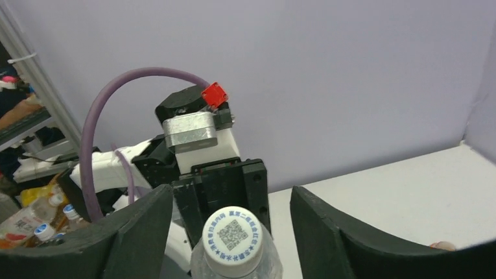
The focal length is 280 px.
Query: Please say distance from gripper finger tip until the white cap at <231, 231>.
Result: ~2 centimeters
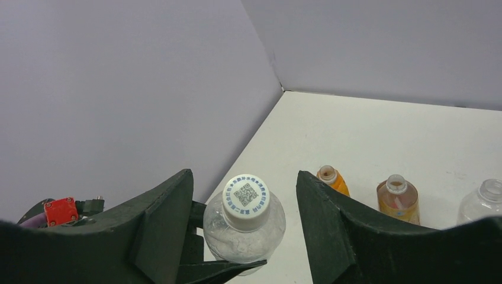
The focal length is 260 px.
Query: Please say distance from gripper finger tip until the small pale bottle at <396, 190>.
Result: ~38 centimeters
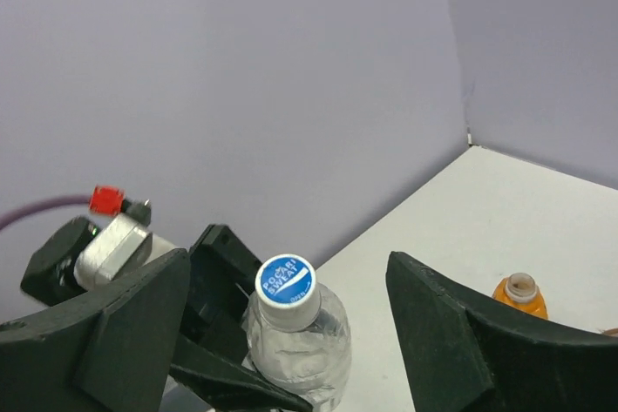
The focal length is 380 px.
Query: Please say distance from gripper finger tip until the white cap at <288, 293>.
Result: ~3 centimeters
